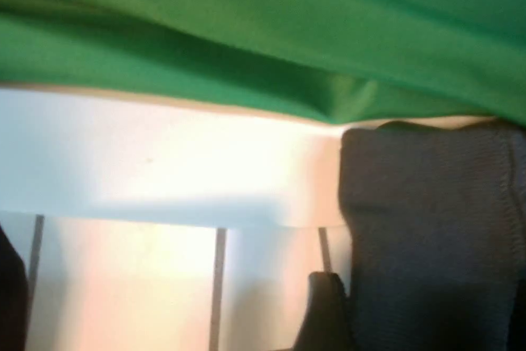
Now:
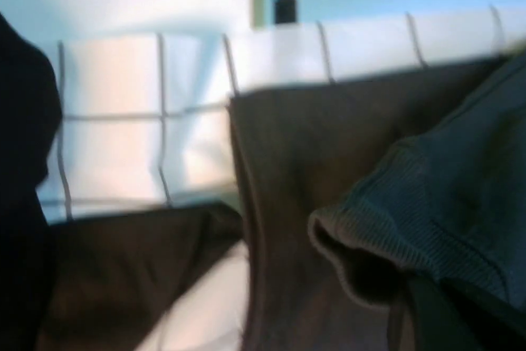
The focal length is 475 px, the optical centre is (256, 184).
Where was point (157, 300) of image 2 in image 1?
out of view
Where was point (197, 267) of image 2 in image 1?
out of view
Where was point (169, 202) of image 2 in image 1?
out of view
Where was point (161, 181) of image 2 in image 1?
out of view
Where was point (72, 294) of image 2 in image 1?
out of view
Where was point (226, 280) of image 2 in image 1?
out of view
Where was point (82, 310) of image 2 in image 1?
out of view
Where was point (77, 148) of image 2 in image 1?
out of view
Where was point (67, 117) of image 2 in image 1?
out of view
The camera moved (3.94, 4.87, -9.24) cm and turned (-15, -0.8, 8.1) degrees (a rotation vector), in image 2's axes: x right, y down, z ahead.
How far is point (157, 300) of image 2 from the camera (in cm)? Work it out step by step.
Same point in image 1: out of view, so can't triangulate
Depth ≈ 20.5 cm
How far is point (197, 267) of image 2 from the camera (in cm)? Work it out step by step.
Same point in image 1: out of view, so can't triangulate
Depth ≈ 20.5 cm
